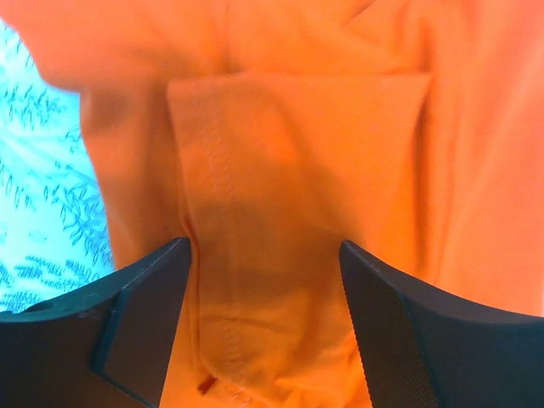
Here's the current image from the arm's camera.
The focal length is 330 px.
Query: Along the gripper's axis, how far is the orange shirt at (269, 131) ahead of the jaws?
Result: 0.030 meters
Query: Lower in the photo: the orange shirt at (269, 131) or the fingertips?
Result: the fingertips
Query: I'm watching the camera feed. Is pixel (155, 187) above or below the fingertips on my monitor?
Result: above
